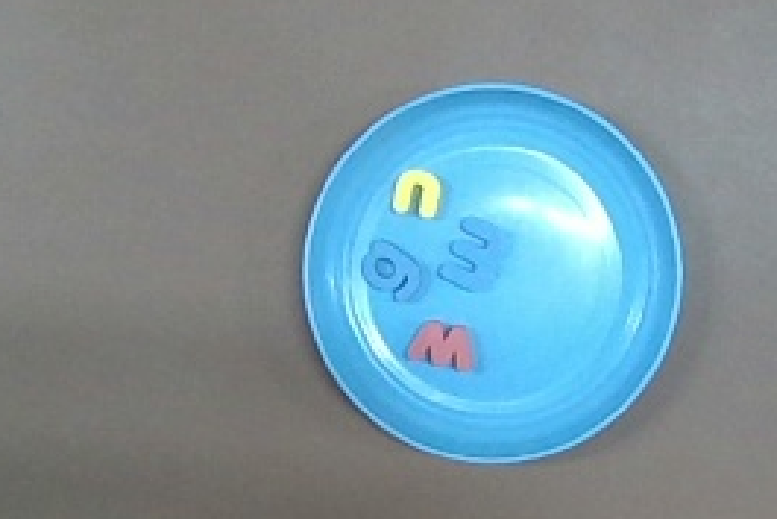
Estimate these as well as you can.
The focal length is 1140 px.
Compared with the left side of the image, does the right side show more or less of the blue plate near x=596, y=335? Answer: more
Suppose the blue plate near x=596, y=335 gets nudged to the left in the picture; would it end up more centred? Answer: yes
